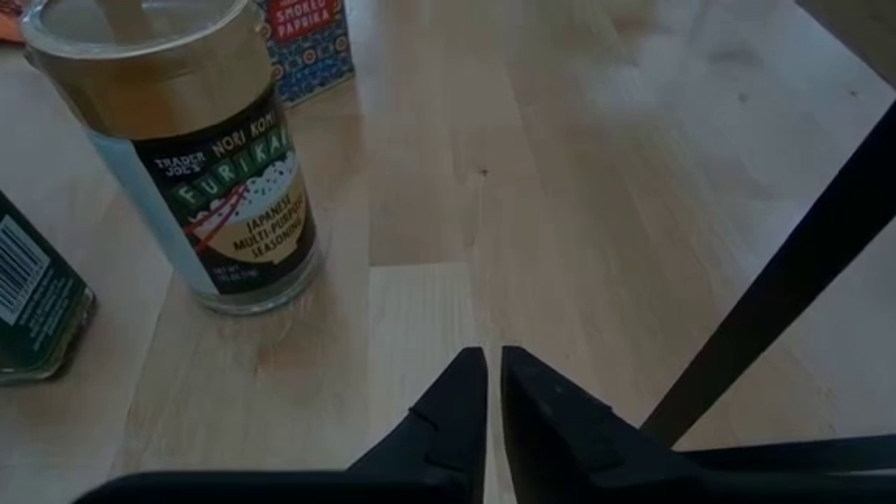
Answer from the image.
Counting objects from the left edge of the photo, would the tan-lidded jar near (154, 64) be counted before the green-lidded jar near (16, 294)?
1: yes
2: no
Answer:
2: no
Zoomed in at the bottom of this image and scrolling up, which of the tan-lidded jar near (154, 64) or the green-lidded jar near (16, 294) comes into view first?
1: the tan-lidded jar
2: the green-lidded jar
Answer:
2: the green-lidded jar
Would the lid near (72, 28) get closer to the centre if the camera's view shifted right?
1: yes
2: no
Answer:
2: no
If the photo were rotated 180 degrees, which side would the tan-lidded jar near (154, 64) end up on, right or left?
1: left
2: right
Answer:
2: right
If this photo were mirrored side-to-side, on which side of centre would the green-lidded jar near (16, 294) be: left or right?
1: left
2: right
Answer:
2: right
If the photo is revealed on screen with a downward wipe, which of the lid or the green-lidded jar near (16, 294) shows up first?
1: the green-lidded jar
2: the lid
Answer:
2: the lid
